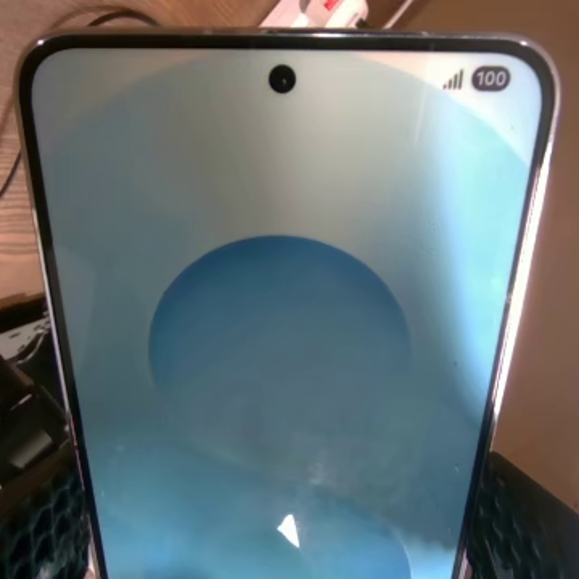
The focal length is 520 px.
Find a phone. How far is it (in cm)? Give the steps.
Position in the image: (290, 176)
Endpoints: (50, 304), (520, 304)
Size in the image = 520 - 50 = 470 px
Real size: about 7.3 cm
Depth = focal length * real size / size in the image = 520 * 7.3 / 470 = 8.1 cm
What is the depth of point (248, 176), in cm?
7.5
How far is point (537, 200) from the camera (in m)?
0.073
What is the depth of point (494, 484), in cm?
9.0
